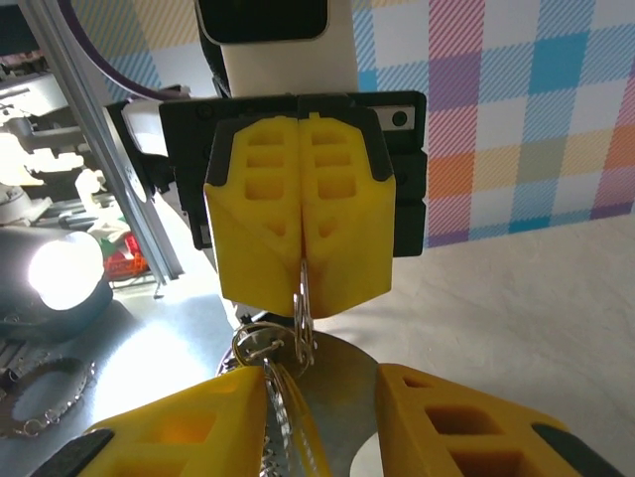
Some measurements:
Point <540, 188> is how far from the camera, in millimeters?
781 millimeters
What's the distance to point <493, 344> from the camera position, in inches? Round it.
22 inches
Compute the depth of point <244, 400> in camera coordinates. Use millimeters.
73 millimeters
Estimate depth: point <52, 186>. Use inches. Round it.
46 inches
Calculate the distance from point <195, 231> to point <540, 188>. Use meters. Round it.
0.80 meters
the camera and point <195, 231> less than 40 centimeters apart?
yes
